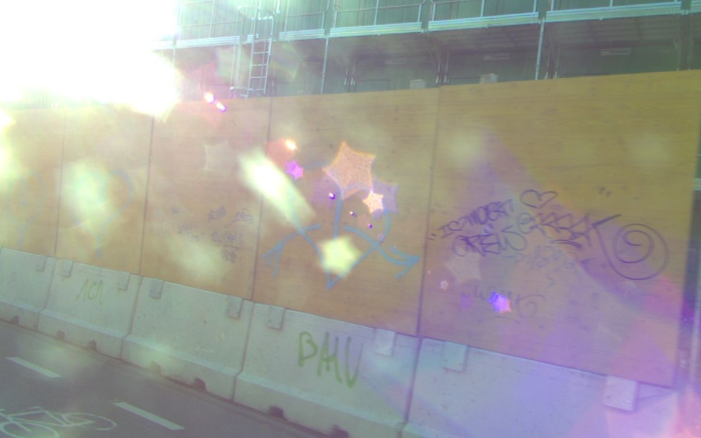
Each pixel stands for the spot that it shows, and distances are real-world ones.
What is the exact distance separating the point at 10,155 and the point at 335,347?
22.5ft

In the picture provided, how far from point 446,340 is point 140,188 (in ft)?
14.8

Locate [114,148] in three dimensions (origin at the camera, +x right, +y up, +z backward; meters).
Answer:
(-2.95, 0.83, -7.97)

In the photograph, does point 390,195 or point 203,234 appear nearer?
point 390,195

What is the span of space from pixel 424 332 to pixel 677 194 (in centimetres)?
218

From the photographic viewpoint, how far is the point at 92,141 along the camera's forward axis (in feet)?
27.4

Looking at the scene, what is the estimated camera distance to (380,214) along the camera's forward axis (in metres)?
5.31

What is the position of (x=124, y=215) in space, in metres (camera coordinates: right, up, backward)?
(-2.79, 0.03, -7.79)

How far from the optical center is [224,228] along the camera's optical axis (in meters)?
6.58

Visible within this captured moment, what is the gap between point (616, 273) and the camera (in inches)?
159

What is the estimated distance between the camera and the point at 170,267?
714cm

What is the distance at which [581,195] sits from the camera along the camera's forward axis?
4198mm

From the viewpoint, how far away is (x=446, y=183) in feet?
16.1

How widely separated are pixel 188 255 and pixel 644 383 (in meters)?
4.95

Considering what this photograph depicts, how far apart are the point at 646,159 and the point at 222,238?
14.2ft

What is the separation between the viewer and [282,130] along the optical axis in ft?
20.1

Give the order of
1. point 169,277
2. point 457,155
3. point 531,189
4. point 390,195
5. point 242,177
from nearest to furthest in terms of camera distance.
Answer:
point 531,189
point 457,155
point 390,195
point 242,177
point 169,277

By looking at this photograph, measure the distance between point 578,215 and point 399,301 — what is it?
1685 mm

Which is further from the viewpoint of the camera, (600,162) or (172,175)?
(172,175)

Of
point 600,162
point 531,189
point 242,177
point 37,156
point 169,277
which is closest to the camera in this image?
point 600,162

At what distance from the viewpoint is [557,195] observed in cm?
427

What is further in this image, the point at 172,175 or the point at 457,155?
the point at 172,175

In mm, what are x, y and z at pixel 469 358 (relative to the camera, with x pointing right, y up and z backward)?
(942, -1064, -4619)
